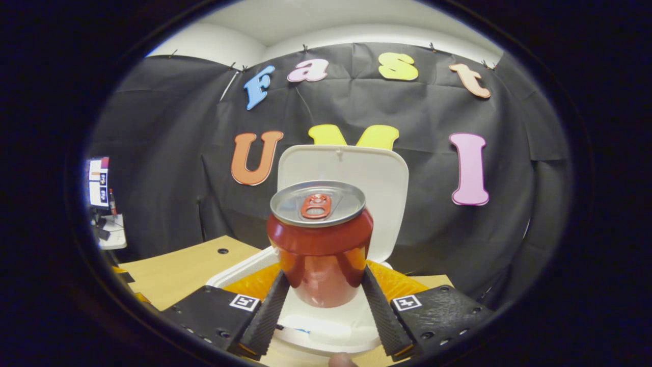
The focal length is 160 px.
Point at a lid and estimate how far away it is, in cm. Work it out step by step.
Position in the image: (322, 203)
Edge pixels: (270, 203), (364, 203)
Span in pixels = 364 - 270 = 94 px
True span ≈ 5.4 cm
Distance = focal length × true span / span in pixels = 160 × 5.4 / 94 = 9.2 cm
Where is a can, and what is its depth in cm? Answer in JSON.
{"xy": [320, 223], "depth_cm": 7.6}
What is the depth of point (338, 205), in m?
0.090
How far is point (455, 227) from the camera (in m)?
0.435
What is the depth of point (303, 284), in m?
0.096
